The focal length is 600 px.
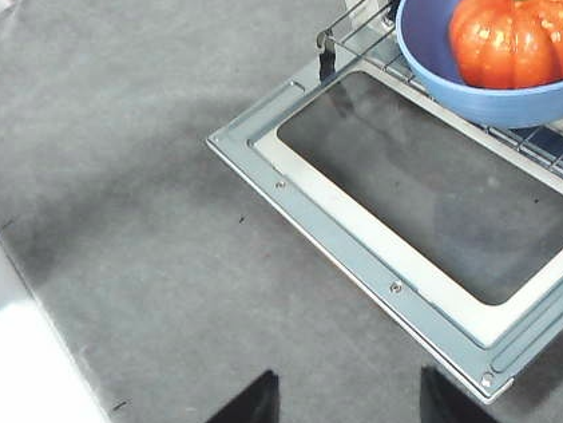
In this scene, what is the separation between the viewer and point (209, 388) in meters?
0.396

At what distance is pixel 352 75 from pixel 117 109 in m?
0.231

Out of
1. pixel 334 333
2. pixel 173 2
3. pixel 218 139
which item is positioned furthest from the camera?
pixel 173 2

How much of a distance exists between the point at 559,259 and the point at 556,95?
96mm

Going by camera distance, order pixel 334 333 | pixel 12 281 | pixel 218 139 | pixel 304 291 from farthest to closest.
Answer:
pixel 12 281
pixel 218 139
pixel 304 291
pixel 334 333

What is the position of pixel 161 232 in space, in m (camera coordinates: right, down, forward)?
(-0.095, 0.017, 0.493)

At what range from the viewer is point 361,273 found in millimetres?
361

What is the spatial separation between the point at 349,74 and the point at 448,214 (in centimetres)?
17.9

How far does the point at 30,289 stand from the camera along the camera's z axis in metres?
0.499

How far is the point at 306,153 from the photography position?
0.496 metres

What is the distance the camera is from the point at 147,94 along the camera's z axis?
1.985 ft

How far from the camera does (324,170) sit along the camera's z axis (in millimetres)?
480

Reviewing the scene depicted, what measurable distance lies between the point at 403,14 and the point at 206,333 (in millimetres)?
244

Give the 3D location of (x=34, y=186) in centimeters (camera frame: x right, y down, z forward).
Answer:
(-22.0, -2.1, 57.4)

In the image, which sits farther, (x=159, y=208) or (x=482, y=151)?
(x=159, y=208)

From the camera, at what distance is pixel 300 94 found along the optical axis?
498 mm

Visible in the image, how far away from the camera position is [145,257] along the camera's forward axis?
18.99 inches

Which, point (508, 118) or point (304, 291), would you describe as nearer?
point (508, 118)

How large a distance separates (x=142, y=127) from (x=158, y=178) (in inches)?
2.79

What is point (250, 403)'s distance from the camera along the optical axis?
10.5cm

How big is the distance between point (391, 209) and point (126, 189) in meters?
0.234

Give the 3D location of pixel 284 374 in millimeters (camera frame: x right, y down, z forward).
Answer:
(2, 105, 385)

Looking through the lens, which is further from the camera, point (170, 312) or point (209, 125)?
point (209, 125)
